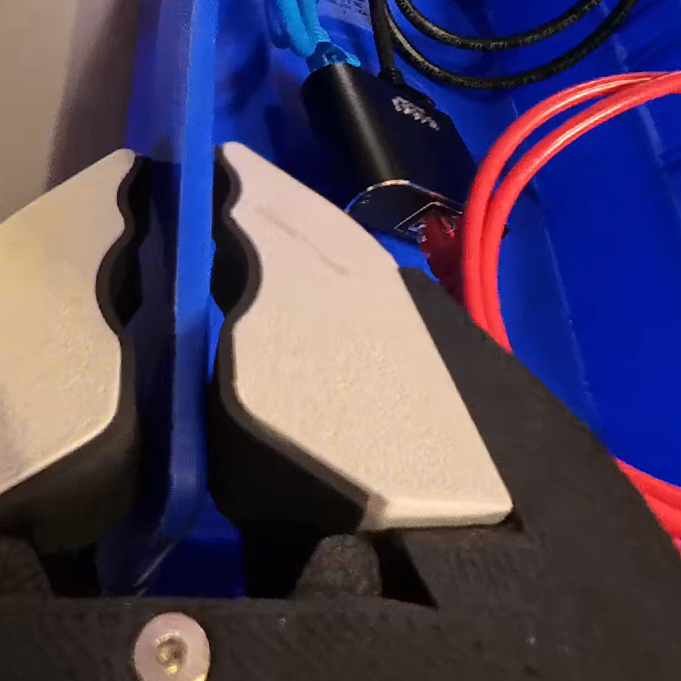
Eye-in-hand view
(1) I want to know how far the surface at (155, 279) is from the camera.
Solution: 11.2 cm
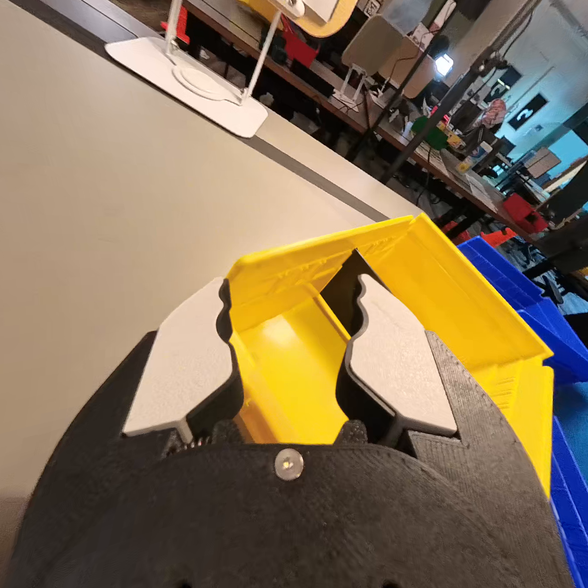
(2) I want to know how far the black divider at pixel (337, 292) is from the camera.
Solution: 26.4 cm
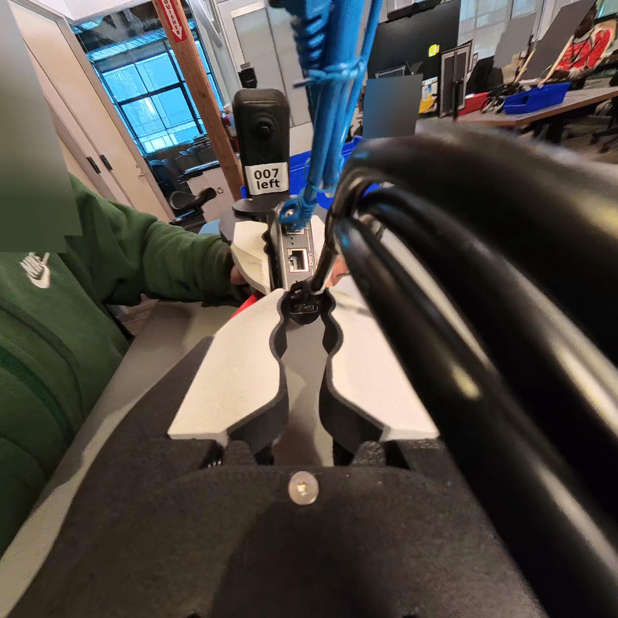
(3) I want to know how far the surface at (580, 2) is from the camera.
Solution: 178.5 cm
